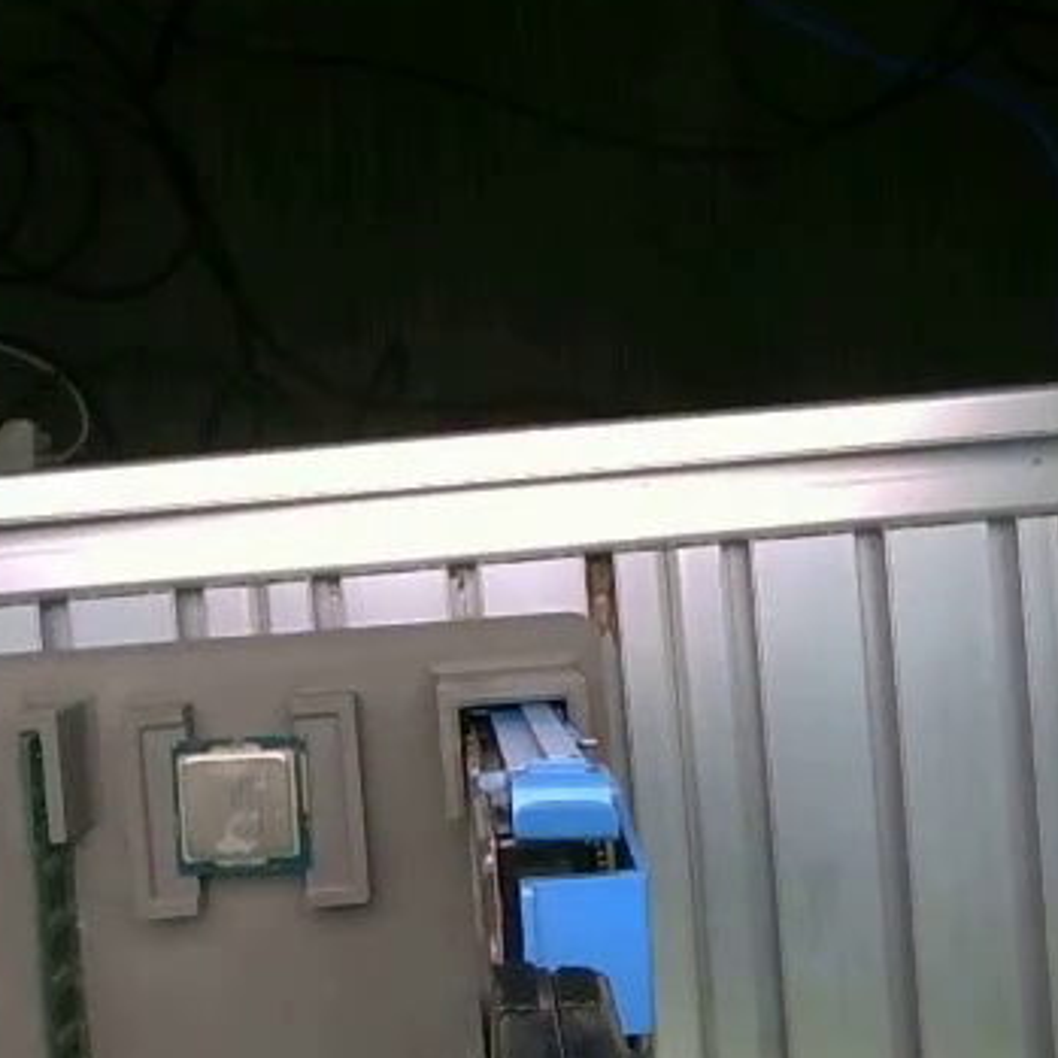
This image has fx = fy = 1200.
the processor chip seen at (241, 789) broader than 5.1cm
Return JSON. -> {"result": false}
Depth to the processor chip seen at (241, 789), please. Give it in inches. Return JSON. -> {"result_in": 13.0}
